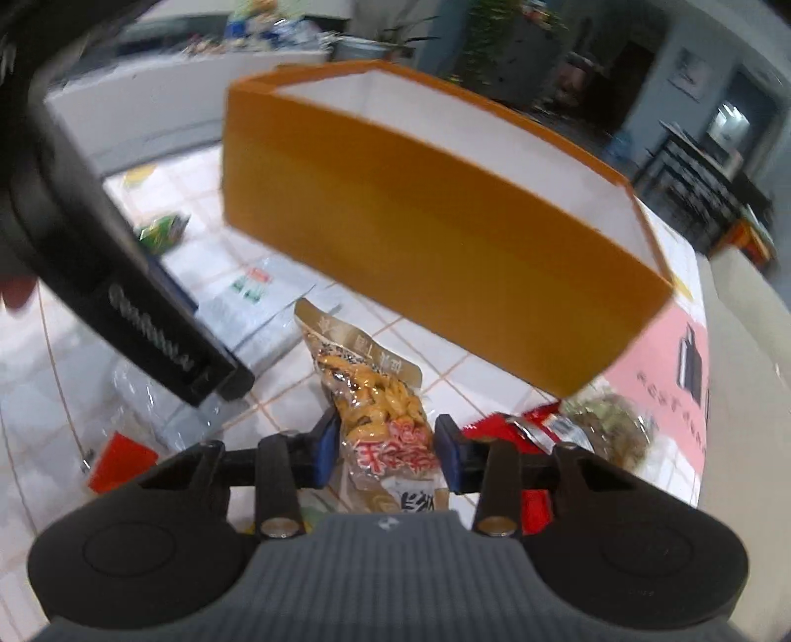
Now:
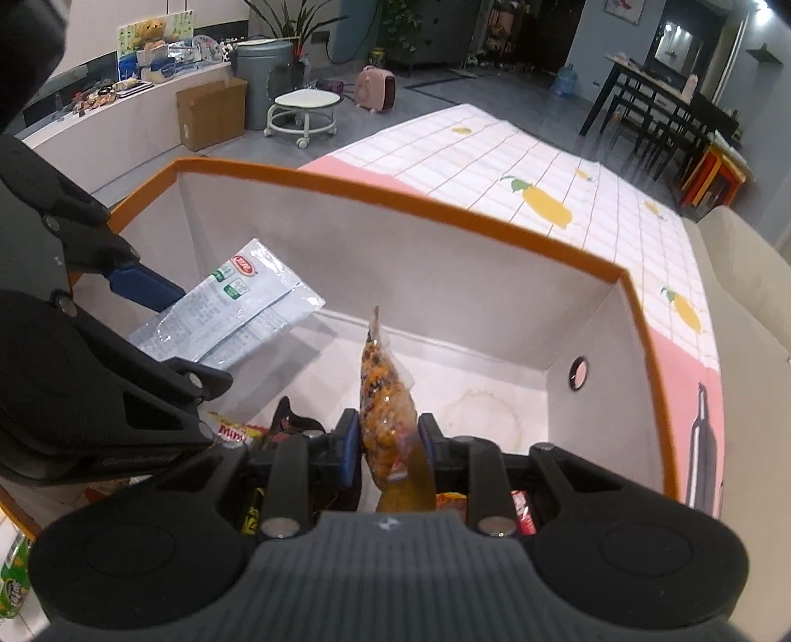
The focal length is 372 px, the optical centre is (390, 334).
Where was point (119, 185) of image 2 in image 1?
[207, 128]
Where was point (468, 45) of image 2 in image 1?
[537, 91]
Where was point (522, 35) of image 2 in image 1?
[588, 92]
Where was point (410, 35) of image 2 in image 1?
[486, 69]
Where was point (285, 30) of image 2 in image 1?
[381, 36]
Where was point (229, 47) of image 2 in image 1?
[328, 39]
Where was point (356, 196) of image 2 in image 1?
[480, 98]
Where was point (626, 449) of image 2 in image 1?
[627, 236]
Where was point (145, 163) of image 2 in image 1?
hidden
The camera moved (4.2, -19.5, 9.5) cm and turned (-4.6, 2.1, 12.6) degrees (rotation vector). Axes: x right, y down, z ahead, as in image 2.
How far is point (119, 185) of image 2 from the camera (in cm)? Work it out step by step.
In image 1: (207, 128)
Lens distortion: too large to triangulate
Estimated depth ~ 104.4 cm
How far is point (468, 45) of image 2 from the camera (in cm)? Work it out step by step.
In image 1: (537, 91)
Lens distortion: too large to triangulate
Estimated depth ~ 281.4 cm
